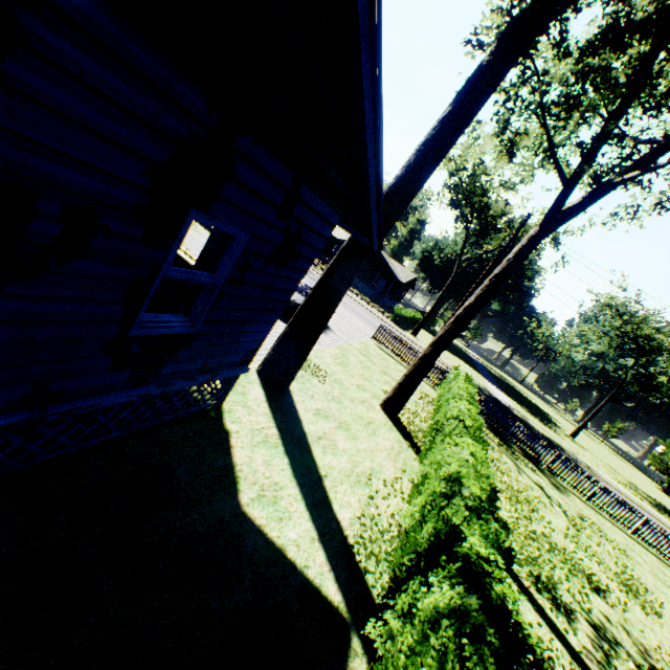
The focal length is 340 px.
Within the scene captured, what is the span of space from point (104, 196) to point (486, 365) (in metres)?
77.0

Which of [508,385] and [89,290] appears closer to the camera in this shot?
[89,290]

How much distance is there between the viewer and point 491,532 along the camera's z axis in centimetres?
558

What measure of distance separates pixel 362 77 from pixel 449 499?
5944mm

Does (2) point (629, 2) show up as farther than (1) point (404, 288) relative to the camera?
No

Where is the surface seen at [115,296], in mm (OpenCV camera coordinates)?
(-2176, -379, 3324)

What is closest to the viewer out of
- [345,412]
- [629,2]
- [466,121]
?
[629,2]

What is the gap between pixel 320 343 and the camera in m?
14.9

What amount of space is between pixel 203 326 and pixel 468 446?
289 inches

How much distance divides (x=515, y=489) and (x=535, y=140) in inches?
497

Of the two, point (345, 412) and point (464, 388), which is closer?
point (345, 412)

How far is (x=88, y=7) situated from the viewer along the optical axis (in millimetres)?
1964

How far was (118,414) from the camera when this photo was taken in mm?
5301

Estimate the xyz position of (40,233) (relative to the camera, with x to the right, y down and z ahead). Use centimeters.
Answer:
(-218, -75, 248)

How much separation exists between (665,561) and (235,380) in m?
24.4

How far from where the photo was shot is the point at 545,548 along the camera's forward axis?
10.3 m

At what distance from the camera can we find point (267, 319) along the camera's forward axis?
6250 mm

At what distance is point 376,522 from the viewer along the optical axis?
6.59 meters

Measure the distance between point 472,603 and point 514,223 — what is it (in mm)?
38546

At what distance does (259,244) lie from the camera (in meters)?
4.64

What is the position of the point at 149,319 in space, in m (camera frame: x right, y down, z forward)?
(-2.34, -0.19, 4.22)

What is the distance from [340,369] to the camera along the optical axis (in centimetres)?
1354

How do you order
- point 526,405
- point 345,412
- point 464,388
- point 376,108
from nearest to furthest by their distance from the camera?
point 376,108 → point 345,412 → point 464,388 → point 526,405
